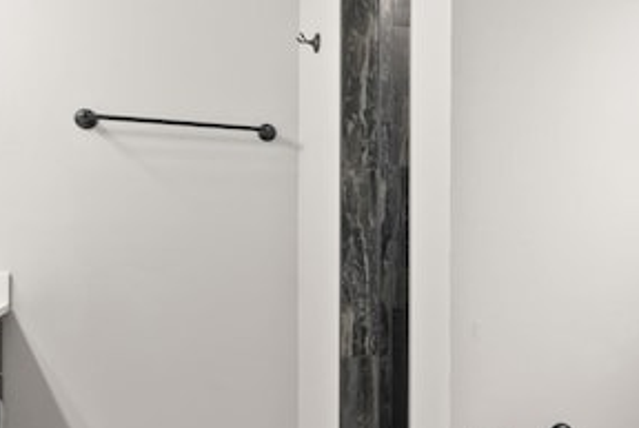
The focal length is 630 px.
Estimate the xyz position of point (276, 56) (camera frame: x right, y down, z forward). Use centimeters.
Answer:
(-14, -59, 252)

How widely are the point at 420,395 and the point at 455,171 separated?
501 mm

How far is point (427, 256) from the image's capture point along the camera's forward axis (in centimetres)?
133

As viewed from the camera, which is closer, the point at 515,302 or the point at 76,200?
the point at 515,302

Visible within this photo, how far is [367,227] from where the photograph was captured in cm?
203

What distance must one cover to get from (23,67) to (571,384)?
198 cm

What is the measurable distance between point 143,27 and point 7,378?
125 centimetres

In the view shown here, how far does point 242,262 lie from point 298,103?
2.12ft

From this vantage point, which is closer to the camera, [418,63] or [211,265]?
[418,63]

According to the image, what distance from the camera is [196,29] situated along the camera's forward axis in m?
2.45

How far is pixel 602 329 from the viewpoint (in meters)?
1.31

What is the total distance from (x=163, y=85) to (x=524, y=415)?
174cm

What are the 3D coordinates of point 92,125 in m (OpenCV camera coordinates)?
(-0.72, -0.29, 2.32)

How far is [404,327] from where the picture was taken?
238 centimetres

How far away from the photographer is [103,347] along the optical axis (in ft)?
7.67

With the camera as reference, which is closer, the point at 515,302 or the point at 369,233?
the point at 515,302

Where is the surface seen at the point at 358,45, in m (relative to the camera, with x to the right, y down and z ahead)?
(0.14, -0.54, 2.08)

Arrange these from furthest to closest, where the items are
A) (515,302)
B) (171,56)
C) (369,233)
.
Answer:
(171,56) → (369,233) → (515,302)

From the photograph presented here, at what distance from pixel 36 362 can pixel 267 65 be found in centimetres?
129

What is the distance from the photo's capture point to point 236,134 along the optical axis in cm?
246

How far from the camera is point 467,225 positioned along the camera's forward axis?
1233mm

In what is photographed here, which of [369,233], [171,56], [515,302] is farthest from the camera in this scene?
[171,56]

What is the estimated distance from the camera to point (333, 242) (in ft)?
6.84
